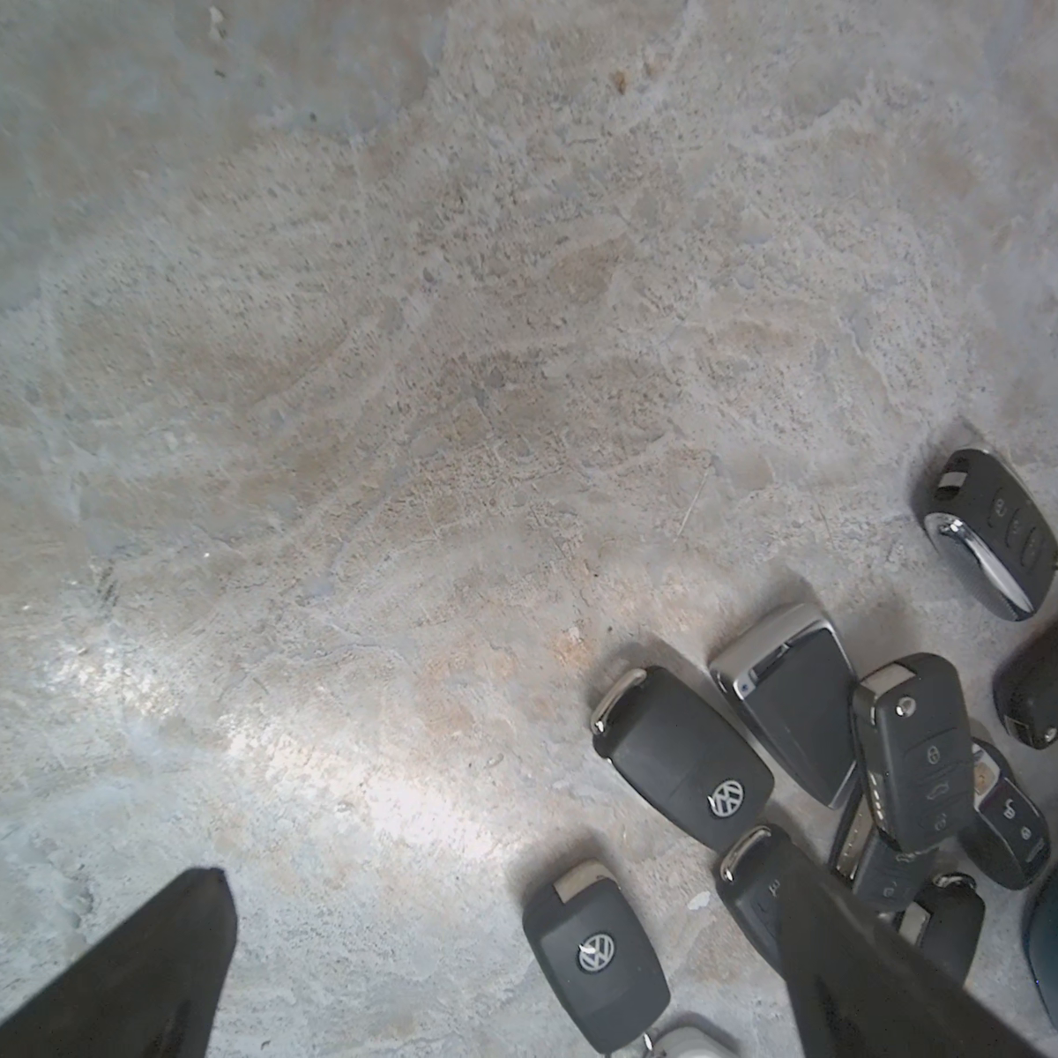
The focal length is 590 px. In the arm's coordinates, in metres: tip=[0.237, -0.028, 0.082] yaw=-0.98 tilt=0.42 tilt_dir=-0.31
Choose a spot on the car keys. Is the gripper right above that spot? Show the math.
Car keys: at (681, 756)
Where the gripper would land: (418, 693)
Gap right in the image ≈ 0.075 m
Gap up in the image ≈ -0.024 m
Image right, in the arm's axes = (cos(yaw), sin(yaw)) = (cos(-0.98), sin(-0.98)) = (0.557, -0.830)
Image up, in the arm's axes = (-sin(yaw), cos(yaw)) = (0.830, 0.557)
Move = gap right × image right + gap up × image up = 0.075 × (0.557, -0.830) + (-0.024) × (0.830, 0.557) = (0.022, -0.076) m
Target = tip + move = (0.237, -0.028) + (0.022, -0.076) = (0.259, -0.104) m
Length of the move = √(0.022² + (-0.076)²) = 0.079 m
Lined up (within 0.02 m)? 0.079 ≥ 0.02, so no
